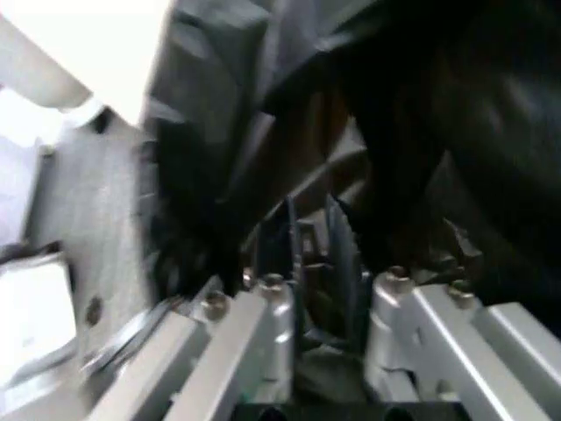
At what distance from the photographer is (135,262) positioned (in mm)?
799

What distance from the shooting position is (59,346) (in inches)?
31.39

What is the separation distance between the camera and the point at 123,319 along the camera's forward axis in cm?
76.2

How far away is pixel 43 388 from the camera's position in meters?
0.791

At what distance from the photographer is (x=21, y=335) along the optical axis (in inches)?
28.93

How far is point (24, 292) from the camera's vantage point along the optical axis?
0.741 meters

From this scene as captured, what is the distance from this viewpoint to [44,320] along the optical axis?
772mm
